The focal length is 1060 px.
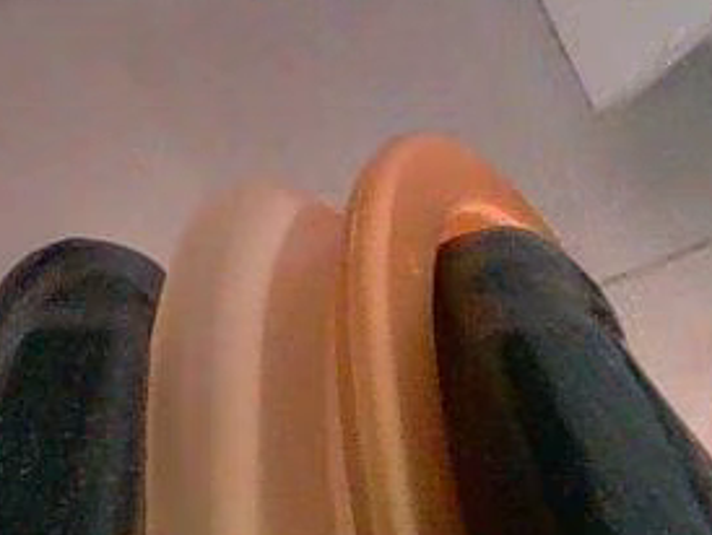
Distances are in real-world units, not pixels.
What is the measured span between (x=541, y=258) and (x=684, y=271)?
0.687 metres

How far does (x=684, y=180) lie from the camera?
752 mm

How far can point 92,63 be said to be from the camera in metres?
0.720

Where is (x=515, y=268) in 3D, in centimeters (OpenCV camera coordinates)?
(1.2, 0.0, 8.6)

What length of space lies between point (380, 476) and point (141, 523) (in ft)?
0.053

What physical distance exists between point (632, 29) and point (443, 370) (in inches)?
24.69

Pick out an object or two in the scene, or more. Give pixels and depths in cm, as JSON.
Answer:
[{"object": "orange container", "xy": [383, 492], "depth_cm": 7.0}]

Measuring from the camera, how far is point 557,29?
75.5cm

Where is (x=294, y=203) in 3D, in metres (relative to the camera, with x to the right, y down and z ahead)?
(-0.006, -0.006, 0.094)

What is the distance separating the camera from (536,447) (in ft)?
0.228

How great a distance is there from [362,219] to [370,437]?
23mm

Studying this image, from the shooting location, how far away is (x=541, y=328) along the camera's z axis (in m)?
0.078

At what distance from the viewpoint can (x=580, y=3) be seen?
2.327 feet

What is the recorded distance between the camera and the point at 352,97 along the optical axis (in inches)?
29.00

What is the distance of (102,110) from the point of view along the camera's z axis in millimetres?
717
